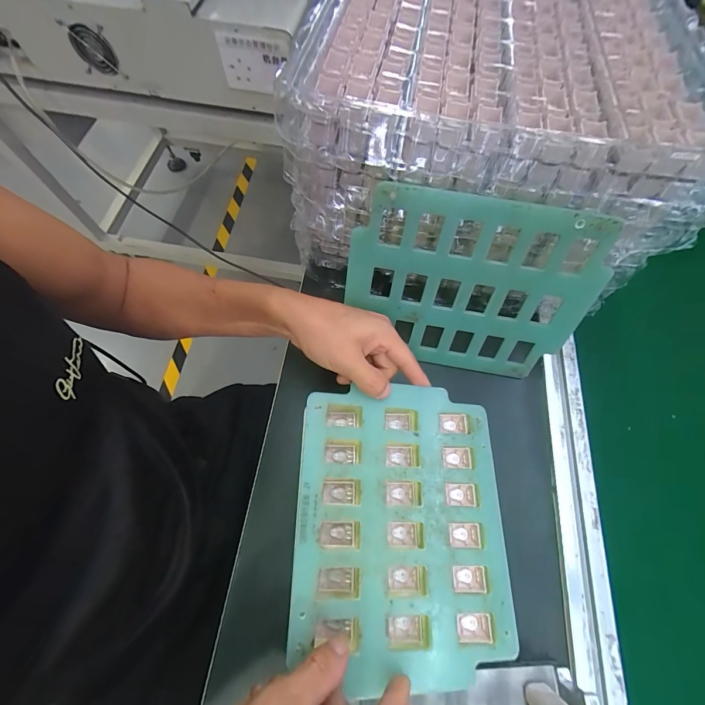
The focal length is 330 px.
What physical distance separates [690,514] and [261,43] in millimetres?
1327

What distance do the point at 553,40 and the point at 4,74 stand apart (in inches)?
37.22

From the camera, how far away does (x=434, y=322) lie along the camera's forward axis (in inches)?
13.30

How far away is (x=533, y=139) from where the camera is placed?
0.240 metres

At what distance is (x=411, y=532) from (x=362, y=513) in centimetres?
5.7

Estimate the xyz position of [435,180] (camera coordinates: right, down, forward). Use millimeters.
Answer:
(67, -138, 262)

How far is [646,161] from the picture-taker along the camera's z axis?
0.239 metres

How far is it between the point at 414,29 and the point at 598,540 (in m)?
0.502

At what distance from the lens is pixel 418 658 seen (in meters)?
0.237

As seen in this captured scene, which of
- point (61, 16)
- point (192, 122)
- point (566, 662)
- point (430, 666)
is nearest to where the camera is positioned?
point (430, 666)

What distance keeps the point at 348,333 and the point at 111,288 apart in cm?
23.1

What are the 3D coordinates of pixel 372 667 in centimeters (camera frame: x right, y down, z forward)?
(1.4, 22.3, 23.0)

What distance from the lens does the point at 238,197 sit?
148.6 centimetres

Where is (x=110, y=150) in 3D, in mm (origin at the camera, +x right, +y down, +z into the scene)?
(-1081, -901, 1452)

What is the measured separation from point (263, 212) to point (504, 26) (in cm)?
140.4

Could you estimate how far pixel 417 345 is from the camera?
1.197 feet

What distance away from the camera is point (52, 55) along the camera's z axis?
0.599 meters

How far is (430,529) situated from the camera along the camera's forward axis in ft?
0.900

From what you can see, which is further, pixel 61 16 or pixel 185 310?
pixel 61 16

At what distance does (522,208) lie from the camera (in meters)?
0.254

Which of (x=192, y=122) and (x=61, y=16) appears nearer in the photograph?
(x=61, y=16)

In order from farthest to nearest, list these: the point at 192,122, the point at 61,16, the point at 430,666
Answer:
the point at 192,122 > the point at 61,16 > the point at 430,666

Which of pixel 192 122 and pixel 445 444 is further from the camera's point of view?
pixel 192 122
